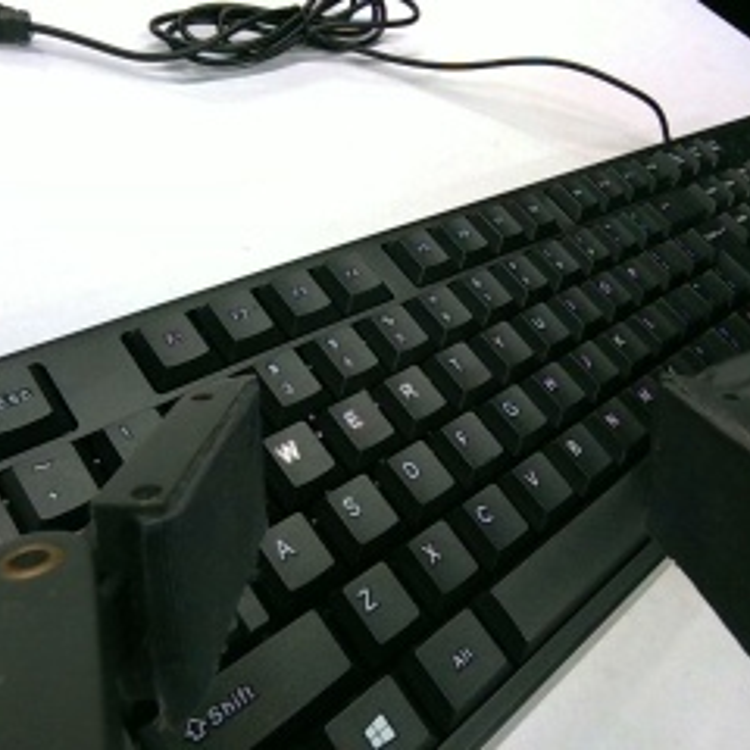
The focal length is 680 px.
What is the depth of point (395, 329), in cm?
19.0
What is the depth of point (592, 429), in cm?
19.8
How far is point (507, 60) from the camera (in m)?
0.33
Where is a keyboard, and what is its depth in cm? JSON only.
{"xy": [454, 348], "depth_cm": 19.4}
